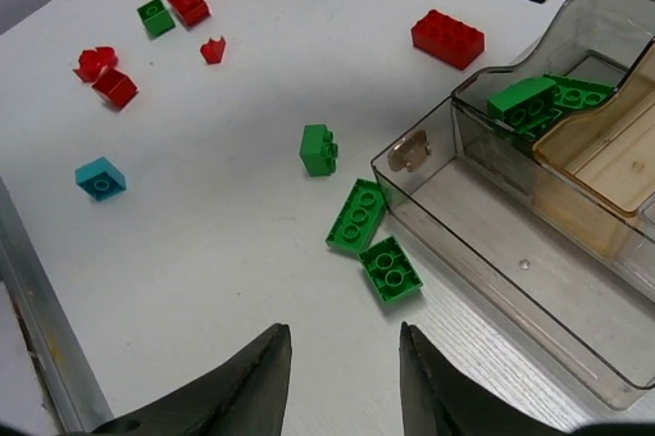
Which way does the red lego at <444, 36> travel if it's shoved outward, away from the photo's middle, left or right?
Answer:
Right
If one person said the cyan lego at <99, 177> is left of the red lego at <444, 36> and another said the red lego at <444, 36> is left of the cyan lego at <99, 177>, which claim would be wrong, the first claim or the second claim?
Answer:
The second claim
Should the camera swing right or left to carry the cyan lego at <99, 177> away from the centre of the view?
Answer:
Right
